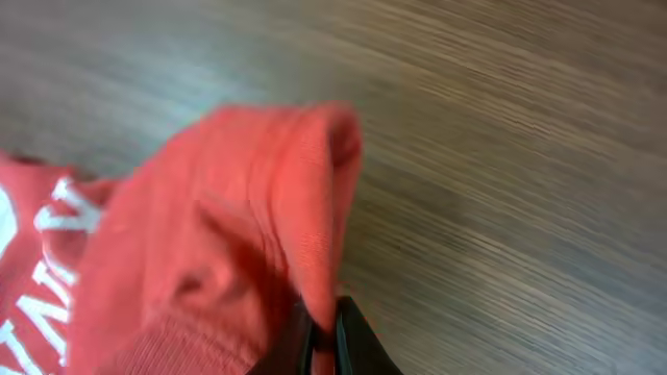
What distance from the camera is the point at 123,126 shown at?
19.3cm

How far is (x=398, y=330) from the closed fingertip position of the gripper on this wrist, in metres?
0.084

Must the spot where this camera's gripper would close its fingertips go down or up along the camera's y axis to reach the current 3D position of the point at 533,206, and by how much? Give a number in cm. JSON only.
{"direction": "up", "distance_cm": 2.5}

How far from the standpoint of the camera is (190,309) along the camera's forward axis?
13.2cm

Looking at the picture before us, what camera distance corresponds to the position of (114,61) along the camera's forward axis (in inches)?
7.76

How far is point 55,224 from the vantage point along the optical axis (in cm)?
15.2

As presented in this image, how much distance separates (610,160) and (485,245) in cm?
6.9

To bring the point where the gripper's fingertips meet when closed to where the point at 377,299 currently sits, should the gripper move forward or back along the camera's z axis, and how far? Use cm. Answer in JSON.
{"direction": "forward", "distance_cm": 7.1}

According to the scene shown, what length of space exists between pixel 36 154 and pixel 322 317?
21.5 cm

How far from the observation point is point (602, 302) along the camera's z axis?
0.498 ft

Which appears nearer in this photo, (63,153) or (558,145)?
(558,145)

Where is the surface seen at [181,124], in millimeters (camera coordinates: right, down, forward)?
(-83, -35, 188)

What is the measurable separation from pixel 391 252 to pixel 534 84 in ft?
0.352

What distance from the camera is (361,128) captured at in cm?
17.3

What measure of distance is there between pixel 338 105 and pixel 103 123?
0.137m

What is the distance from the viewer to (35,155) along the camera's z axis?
199 millimetres

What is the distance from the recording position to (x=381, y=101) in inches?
6.81

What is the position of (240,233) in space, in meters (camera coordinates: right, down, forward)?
(-0.036, 0.019, 0.137)

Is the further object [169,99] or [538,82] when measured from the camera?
[169,99]

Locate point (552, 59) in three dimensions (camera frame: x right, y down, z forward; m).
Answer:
(0.108, -0.062, 0.163)

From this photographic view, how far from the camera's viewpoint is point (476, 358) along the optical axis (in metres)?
0.157

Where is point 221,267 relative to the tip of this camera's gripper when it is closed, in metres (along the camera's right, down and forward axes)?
(-0.043, -0.003, 0.039)

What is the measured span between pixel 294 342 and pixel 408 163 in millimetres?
121

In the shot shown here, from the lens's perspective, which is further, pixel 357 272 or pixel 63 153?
pixel 63 153

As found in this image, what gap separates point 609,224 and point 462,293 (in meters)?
0.074
